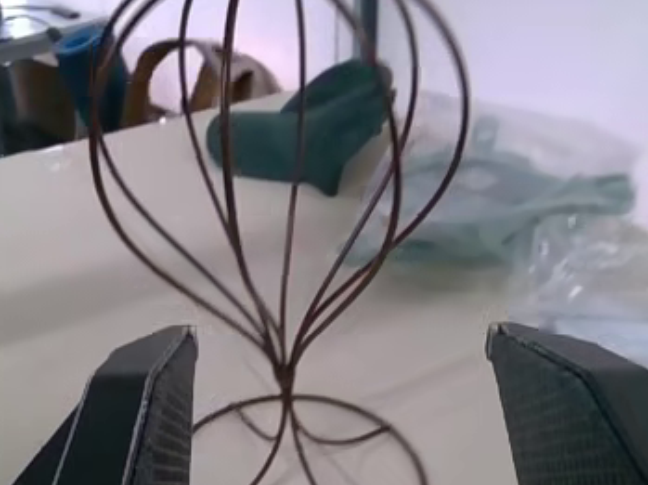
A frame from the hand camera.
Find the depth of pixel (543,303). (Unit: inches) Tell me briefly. Along the camera's viewing axis, pixel (543,303) is 22.7 in out.
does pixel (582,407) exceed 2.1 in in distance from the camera Yes.
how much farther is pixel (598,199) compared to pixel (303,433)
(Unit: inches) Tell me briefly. Measured from the camera, pixel (598,199) sits behind pixel (303,433) by 8.0 in.
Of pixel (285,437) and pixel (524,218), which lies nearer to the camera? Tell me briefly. Of pixel (285,437) and pixel (524,218), nearest the camera position is pixel (285,437).
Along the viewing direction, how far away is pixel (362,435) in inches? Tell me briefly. Seen from the camera, pixel (362,435) lies at a depth of 18.5 in.
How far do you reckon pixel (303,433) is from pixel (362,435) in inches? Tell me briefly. From pixel (303,433) to pixel (362,435) it is 1.5 in.
